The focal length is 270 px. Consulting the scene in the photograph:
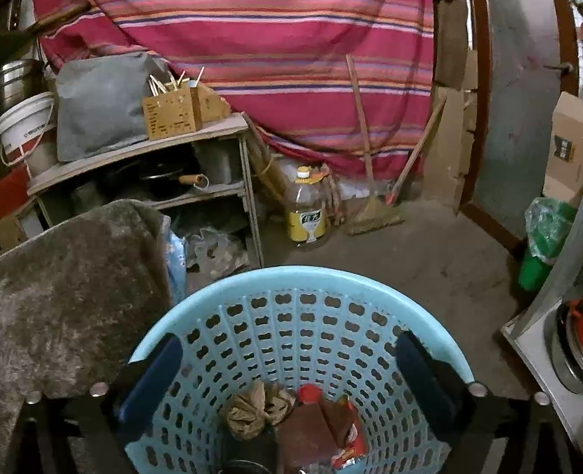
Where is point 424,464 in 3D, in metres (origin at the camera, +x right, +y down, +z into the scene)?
(0.108, 0.176, 0.133)

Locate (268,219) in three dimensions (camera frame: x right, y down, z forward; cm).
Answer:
(-10.8, -8.2, 125.7)

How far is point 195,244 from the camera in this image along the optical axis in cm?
93.5

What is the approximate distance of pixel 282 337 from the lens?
27.4 centimetres

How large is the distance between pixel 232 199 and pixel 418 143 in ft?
3.347

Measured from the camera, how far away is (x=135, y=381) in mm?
68

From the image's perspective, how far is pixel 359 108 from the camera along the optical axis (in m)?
1.112

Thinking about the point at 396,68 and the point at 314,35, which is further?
the point at 396,68

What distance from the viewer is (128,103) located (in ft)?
2.051

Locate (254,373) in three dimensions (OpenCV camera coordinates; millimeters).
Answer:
(-43, 161, 287)

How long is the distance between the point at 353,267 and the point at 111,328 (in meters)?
0.927

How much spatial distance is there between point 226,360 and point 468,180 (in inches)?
59.63

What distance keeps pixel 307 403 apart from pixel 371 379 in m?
0.094

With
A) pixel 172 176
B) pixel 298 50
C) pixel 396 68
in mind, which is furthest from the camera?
pixel 396 68

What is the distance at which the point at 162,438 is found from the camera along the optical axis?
0.486 feet

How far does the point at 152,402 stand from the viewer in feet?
0.241

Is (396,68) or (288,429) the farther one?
(396,68)

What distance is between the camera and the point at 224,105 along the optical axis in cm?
82.7

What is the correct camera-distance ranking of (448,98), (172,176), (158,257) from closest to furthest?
(158,257) → (172,176) → (448,98)

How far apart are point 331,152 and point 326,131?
0.109 m

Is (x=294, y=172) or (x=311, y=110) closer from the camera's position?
(x=311, y=110)

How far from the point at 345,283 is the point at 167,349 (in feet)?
0.560

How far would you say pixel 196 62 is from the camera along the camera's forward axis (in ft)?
2.773
